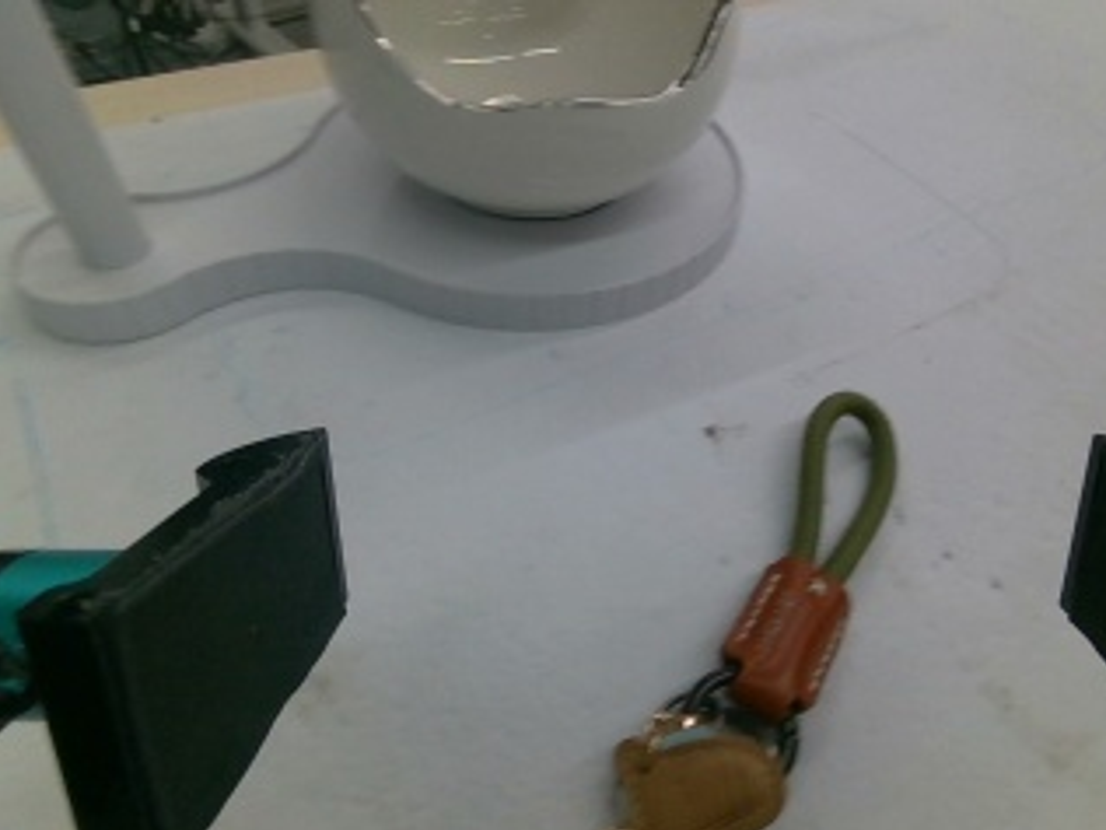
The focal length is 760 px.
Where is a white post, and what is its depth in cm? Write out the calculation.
Pixel: (92, 190)
Edges: (15, 143), (82, 105)
Size in the image = √((82 − 15)² + (143 − 105)²) = 77 px
Physical size ≈ 2.1 cm
Distance = focal length × physical size / size in the image = 760 × 2.1 / 77 = 20.7 cm
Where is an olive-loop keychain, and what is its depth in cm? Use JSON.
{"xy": [705, 761], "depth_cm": 15.6}
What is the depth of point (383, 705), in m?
0.173
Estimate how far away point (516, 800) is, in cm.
16.3
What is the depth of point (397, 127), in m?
0.228
